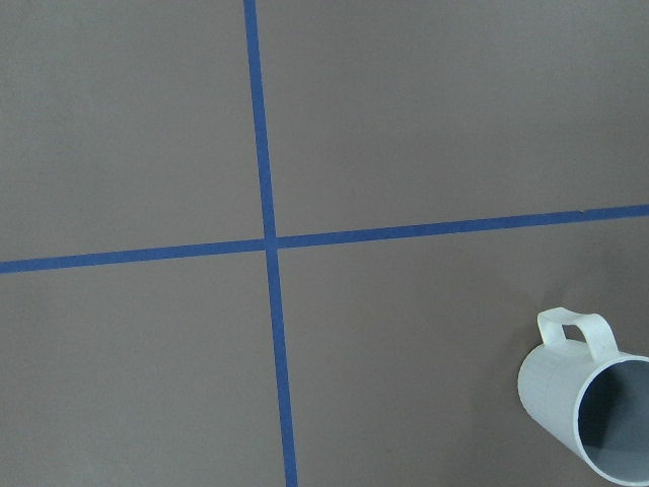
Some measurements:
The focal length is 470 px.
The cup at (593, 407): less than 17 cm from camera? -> No
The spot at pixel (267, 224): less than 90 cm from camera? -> Yes
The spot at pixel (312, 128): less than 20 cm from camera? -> No
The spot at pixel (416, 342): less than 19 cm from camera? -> No
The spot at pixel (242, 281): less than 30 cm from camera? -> No
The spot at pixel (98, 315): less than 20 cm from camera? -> No
